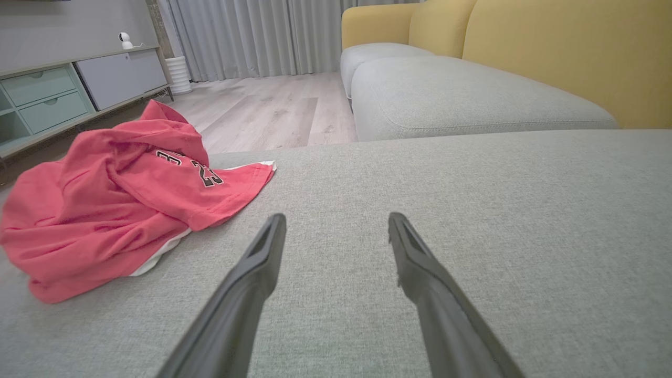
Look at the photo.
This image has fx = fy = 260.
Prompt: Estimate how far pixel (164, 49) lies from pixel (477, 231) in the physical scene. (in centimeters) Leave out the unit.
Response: 345.7

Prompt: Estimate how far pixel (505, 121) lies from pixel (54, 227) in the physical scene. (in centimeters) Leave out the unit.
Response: 71.2

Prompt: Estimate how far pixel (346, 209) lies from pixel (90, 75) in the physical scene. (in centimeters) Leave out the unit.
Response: 227.6

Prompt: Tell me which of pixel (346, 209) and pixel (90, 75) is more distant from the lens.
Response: pixel (90, 75)

